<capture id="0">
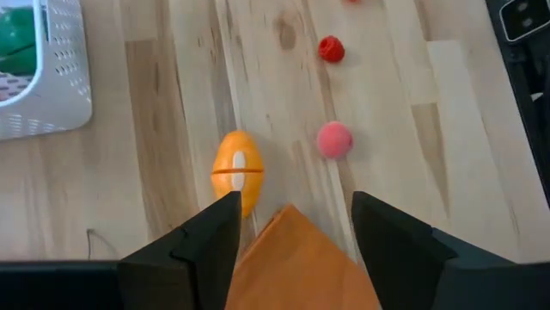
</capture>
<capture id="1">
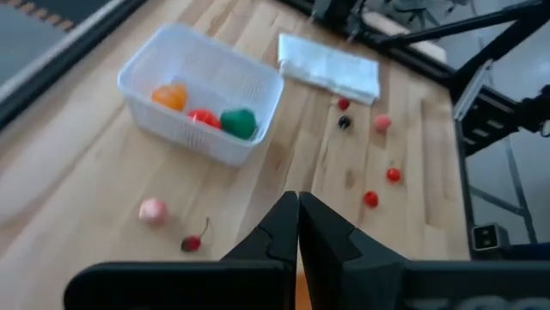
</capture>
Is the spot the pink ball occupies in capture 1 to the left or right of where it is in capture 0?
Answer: Left
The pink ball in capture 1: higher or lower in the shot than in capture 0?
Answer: Lower
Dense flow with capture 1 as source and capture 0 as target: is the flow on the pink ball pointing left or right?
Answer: Right
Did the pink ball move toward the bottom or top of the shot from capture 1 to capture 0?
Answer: Top
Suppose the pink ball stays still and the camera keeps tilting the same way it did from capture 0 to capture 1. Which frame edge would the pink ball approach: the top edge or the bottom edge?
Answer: The bottom edge
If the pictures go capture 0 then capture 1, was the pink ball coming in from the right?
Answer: Yes
